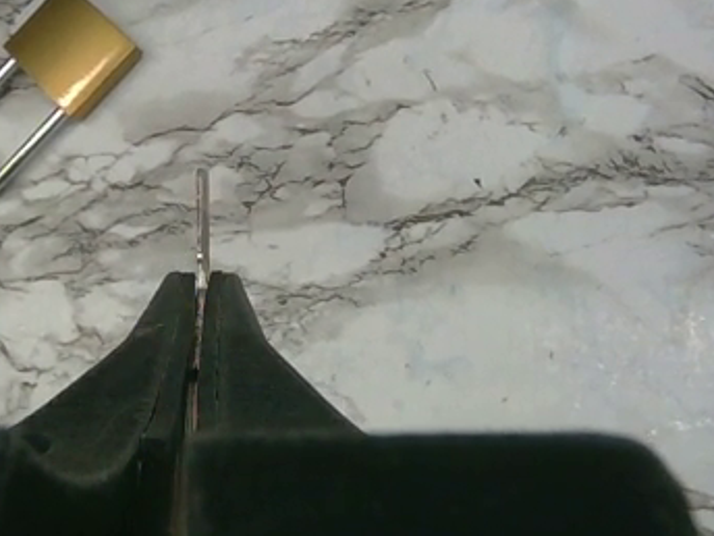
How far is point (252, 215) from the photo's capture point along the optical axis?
1.138 ft

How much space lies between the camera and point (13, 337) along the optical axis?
354mm

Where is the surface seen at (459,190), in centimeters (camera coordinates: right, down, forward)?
(4.0, -3.2, 33.5)

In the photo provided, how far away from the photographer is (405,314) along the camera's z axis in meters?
0.330

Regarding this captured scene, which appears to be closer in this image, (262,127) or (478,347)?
(478,347)

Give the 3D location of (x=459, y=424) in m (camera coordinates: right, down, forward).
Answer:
(0.037, 0.058, 0.320)

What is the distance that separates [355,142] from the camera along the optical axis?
0.346m

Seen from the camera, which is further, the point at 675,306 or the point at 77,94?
the point at 77,94

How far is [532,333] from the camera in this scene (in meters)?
0.322

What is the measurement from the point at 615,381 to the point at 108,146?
0.233 meters

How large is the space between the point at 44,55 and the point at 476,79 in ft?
0.646

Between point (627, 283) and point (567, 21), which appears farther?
point (567, 21)

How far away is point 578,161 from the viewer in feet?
1.084

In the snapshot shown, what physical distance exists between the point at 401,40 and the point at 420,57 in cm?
1.2

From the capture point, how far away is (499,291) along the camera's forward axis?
0.326 m

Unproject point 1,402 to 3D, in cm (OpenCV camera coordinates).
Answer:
(-15.7, 6.0, 35.0)

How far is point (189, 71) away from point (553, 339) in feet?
0.634

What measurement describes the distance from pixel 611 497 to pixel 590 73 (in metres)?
0.324

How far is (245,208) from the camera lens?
34.8cm

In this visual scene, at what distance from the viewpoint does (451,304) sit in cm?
32.8

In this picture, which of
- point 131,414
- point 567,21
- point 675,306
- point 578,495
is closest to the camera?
point 578,495

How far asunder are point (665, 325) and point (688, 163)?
6.2cm

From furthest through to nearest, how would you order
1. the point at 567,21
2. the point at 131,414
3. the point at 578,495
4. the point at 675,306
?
the point at 567,21
the point at 675,306
the point at 131,414
the point at 578,495
